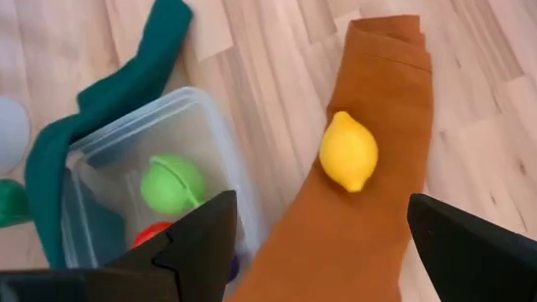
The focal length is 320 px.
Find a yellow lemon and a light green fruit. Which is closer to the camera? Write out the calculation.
Yellow lemon: pixel (347, 154), depth ≈ 23.5 cm
Light green fruit: pixel (172, 180), depth ≈ 26.6 cm
Comparison: 23.5 < 26.6
Closer to the camera: yellow lemon
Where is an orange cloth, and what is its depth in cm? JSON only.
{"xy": [322, 280], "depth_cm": 21.3}
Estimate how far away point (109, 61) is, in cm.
35.9
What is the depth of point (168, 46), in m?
0.304
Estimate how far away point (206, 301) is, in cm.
7.7
